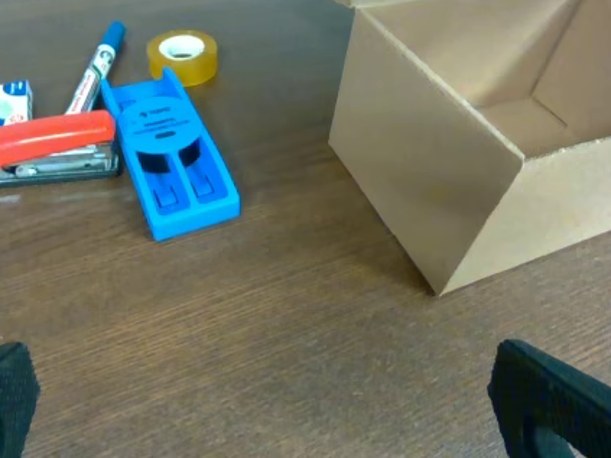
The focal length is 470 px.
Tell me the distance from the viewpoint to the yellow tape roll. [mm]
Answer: about 373 millimeters
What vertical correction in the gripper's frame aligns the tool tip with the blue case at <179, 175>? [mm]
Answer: 37 millimeters down
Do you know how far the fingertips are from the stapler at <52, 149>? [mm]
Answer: about 227 millimeters
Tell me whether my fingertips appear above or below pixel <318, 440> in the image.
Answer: above
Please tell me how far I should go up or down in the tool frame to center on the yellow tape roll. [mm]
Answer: 16 millimeters up
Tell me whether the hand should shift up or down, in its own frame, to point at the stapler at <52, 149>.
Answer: down
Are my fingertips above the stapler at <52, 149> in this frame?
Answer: no
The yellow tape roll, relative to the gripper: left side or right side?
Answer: left
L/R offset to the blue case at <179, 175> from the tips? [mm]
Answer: 53 millimeters to the left
